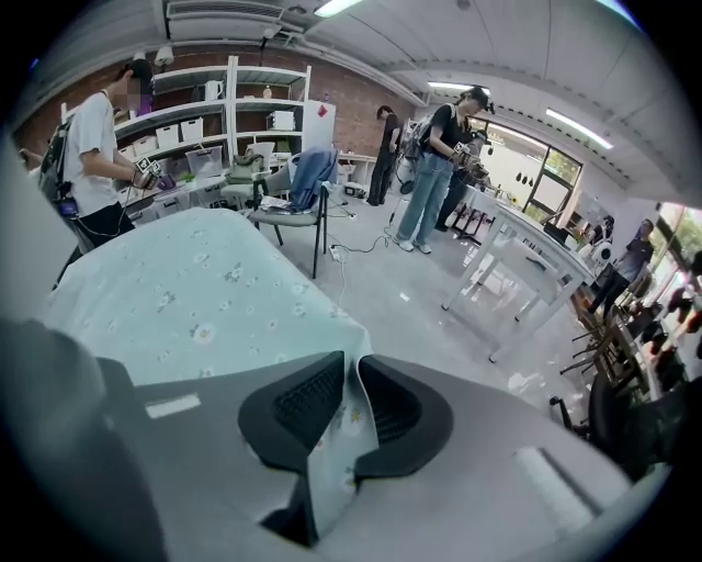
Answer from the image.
Prompt: What's the depth to the spot at [298, 262]? [m] Number only.
Response: 1.31

Prompt: what is distance of the spot at [382, 300] to the camera
[m] Number only.
Response: 1.12

Prompt: So how far away from us is the spot at [479, 334] in this picture? [m] Number only.
Response: 0.97

Prompt: Give me the range from the camera to the spot at [386, 282]. [m] Number only.
Response: 1.25

Prompt: What's the range from the camera to the spot at [348, 245]? [m] Number only.
Response: 1.59

Prompt: Depth reading at the spot at [437, 175]? [m] Number only.
Response: 1.14

Prompt: Depth to the spot at [302, 256], please. [m] Number only.
Response: 1.37

